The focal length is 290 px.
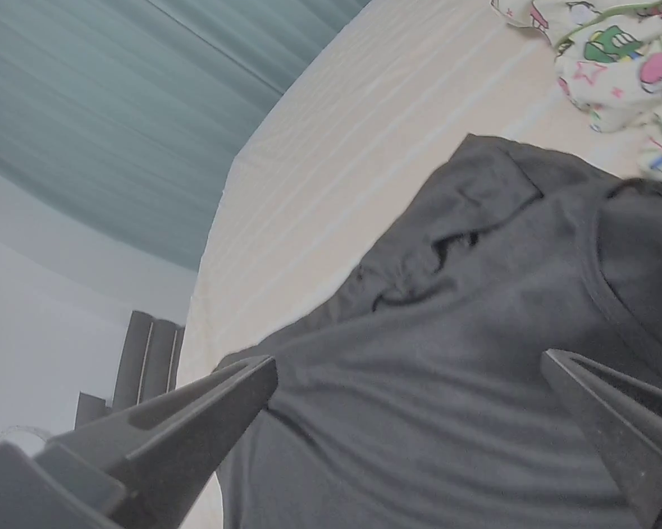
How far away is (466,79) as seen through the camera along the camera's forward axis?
0.850ft

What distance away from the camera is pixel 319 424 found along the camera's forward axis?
263 mm

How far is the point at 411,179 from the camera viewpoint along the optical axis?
276mm

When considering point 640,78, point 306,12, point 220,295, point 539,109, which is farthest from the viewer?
point 306,12

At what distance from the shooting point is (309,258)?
388 mm

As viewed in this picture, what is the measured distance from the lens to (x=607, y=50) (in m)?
0.10

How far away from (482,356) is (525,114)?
19.8 centimetres

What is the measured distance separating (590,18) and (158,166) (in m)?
2.05

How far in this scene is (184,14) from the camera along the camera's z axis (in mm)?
1011

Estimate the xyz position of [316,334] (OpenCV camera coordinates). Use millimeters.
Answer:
(-15, 69, 292)

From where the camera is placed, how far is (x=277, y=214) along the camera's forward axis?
21.36 inches

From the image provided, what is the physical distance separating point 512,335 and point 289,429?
0.801 ft

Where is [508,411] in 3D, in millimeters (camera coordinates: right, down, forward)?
(96, 89, 141)

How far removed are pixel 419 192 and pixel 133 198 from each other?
2180 mm

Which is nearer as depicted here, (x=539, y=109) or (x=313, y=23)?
(x=539, y=109)

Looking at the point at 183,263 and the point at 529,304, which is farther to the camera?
the point at 183,263

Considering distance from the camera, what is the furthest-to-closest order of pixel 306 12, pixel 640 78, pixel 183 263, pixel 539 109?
1. pixel 183 263
2. pixel 306 12
3. pixel 539 109
4. pixel 640 78

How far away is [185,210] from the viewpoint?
1.97m

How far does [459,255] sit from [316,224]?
0.819ft

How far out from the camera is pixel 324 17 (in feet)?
3.52

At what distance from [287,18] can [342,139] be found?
1138mm

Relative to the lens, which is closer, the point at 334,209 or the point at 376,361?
the point at 376,361

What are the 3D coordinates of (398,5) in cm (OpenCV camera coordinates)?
(13.6, -63.4, 53.2)
